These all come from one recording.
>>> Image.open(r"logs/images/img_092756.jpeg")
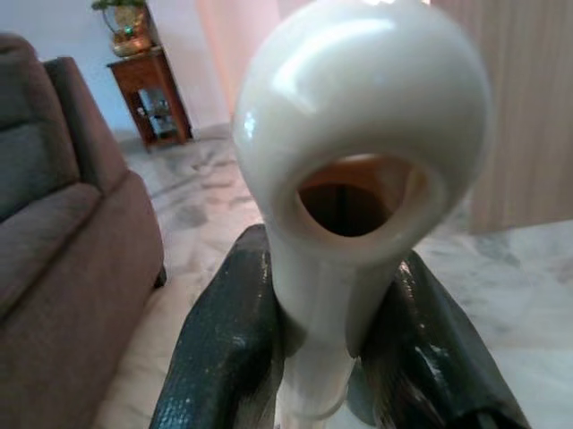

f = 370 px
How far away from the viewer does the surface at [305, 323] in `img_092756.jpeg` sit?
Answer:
Somewhere near 6.6 centimeters.
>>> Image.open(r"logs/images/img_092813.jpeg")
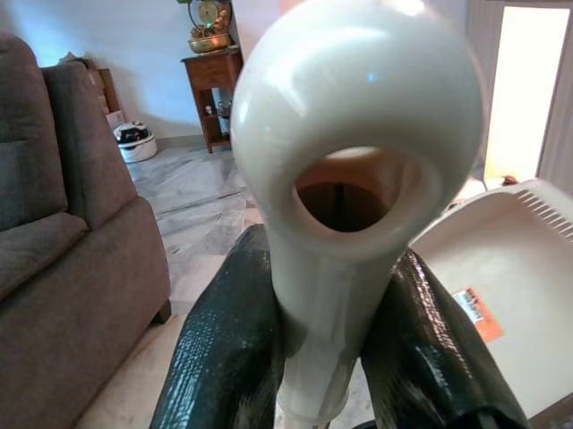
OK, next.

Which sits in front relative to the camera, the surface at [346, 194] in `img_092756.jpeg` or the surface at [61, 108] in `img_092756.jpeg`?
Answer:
The surface at [346, 194] in `img_092756.jpeg`, it seems.
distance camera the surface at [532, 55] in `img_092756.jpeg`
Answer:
The camera is 94.1 centimeters from the surface at [532, 55] in `img_092756.jpeg`.
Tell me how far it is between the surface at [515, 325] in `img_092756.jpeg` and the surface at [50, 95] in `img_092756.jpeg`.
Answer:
Roughly 131.0 centimeters.
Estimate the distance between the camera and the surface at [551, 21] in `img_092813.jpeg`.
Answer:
It's 97.8 centimeters away.
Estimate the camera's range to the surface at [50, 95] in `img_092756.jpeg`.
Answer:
91.4 centimeters, roughly.
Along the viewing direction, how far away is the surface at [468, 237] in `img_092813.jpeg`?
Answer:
Around 43.9 centimeters.
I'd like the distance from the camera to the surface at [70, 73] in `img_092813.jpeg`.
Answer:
The depth is 83.9 centimeters.
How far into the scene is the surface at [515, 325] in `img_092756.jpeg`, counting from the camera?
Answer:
Its depth is about 92.3 centimeters.
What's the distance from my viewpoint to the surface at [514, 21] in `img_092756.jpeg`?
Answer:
It's about 90.4 centimeters away.
